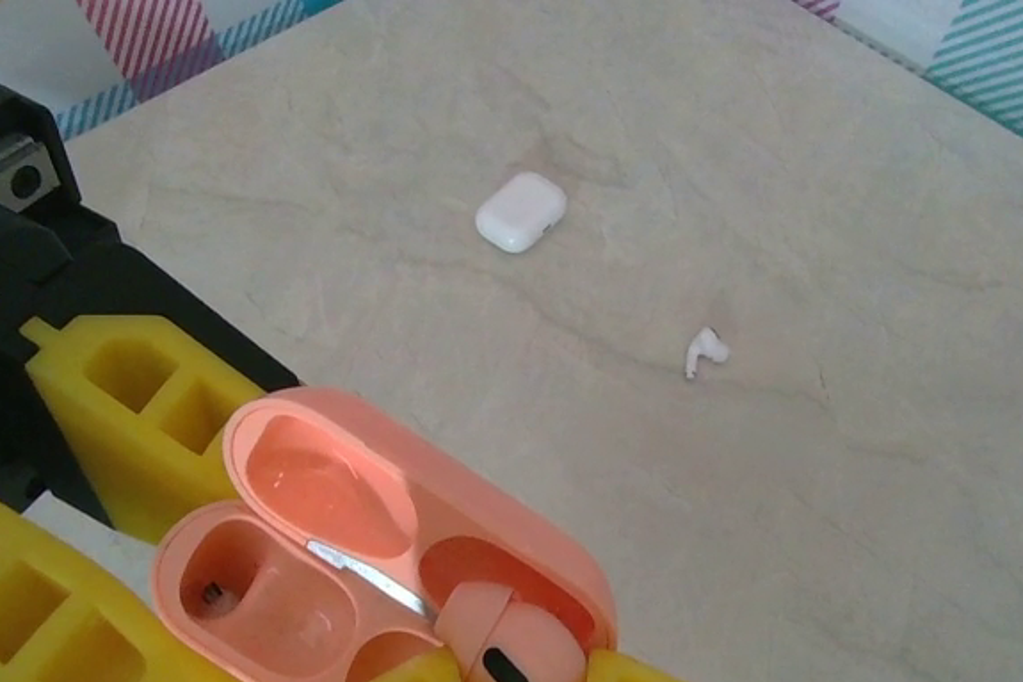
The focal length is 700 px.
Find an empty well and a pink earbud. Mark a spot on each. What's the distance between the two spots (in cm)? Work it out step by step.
Empty well: pixel (246, 577), depth ≈ 10.2 cm
Pink earbud: pixel (506, 668), depth ≈ 8.4 cm
Offset across the image ≈ 3.9 cm
Depth offset = 10.2 − 8.4 = 1.8 cm
Straight-line distance = √(offset across the image² + depth offset²) = √(3.9² + 1.8²) = 4.3 cm
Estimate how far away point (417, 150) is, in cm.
51.4
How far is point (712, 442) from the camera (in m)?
0.396
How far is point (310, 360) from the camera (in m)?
0.437
